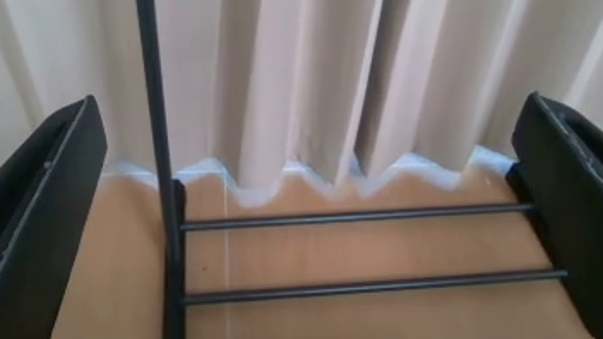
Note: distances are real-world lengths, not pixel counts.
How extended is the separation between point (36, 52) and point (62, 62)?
51 mm

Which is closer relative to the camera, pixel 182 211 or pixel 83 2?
pixel 83 2

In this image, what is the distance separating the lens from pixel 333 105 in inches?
43.46

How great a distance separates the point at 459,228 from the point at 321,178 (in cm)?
31.0

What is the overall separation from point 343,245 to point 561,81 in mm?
539

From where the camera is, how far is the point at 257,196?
122.8cm

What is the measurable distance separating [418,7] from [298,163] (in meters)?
0.453

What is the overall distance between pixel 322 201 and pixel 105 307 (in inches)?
19.44

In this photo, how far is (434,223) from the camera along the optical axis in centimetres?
120.7

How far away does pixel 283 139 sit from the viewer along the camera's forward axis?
1.177 meters

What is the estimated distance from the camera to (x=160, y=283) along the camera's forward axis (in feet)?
3.486

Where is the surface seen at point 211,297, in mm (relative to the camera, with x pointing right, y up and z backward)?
(-166, -232, -1036)

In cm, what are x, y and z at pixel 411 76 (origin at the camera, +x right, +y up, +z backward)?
(21.0, 18.2, -108.9)

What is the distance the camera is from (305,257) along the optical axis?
3.688ft

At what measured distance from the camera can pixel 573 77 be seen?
110.9cm

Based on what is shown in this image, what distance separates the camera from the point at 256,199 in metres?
1.227

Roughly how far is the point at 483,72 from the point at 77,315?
874mm

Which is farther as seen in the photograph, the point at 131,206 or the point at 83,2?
the point at 131,206

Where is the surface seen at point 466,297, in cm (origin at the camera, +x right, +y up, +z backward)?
(30.7, -23.7, -108.5)

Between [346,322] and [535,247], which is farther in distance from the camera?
[535,247]

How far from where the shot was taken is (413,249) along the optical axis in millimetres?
1159
